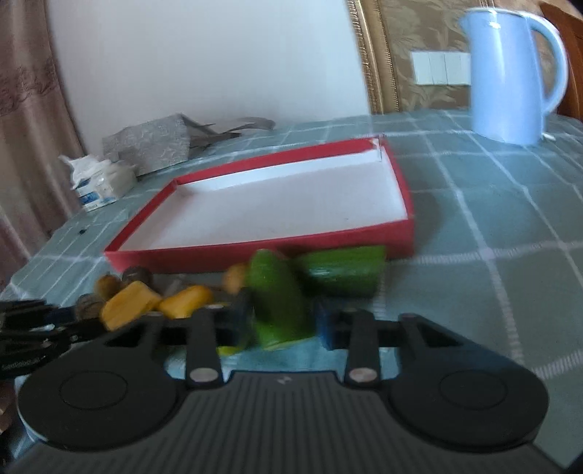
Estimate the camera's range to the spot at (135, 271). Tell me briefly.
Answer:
Looks like 0.221 meters.
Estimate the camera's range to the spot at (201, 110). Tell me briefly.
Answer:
Looks like 0.832 meters.
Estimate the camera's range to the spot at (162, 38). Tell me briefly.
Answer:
Looks like 0.689 meters.
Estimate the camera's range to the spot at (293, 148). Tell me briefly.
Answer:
Looks like 0.481 meters.
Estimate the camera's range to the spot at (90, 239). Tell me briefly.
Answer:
Looks like 0.403 meters.
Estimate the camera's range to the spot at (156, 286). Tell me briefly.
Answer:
Looks like 0.246 meters.
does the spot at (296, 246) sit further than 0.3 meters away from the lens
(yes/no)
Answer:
no
